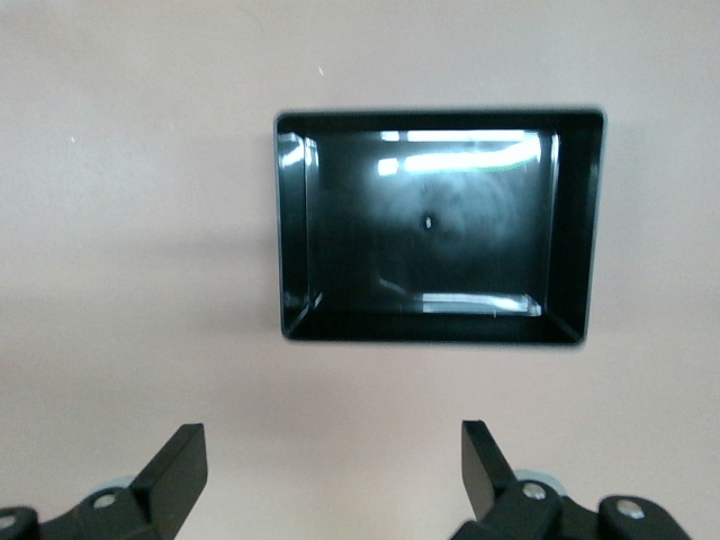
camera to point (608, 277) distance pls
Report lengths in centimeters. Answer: 53.3 cm.
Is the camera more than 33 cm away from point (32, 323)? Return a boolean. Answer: True
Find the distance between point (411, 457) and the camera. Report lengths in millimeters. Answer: 600 mm.
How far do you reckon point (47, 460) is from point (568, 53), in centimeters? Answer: 90.1 cm.
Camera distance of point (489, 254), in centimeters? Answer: 53.9 cm.
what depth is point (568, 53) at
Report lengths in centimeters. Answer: 48.9 cm.
